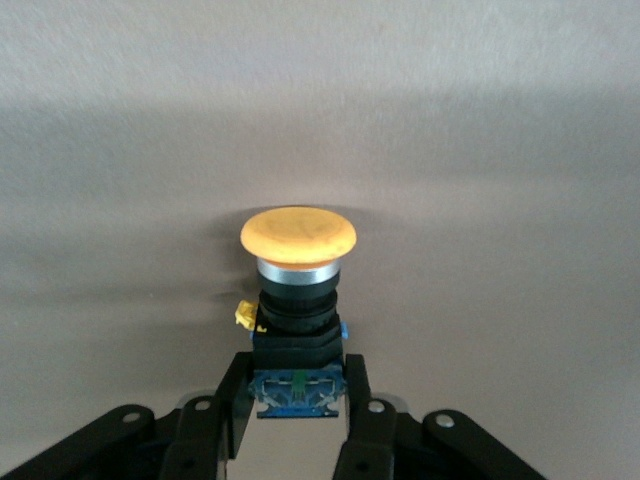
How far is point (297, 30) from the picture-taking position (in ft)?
0.416

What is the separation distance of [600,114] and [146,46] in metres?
0.165

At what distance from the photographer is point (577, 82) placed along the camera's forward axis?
14.1 centimetres

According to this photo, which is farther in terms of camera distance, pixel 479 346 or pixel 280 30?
pixel 479 346

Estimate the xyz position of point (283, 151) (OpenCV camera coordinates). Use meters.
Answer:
(-0.014, -0.034, 0.141)

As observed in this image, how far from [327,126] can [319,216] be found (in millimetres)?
32

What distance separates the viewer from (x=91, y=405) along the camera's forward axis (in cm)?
17.4

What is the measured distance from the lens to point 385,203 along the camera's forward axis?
15.1 cm

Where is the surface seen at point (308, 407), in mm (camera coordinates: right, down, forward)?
(-5, 61, 144)

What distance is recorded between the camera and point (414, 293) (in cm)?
16.7

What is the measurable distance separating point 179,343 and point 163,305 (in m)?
0.019

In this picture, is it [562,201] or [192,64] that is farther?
[562,201]

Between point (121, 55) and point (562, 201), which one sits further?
point (562, 201)

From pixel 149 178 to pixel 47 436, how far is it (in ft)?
0.446

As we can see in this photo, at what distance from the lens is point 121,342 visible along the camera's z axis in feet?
0.538

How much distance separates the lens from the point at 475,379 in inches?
7.37

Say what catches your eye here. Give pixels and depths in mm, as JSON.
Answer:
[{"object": "button", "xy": [297, 300], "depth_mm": 132}]

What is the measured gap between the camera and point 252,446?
191mm
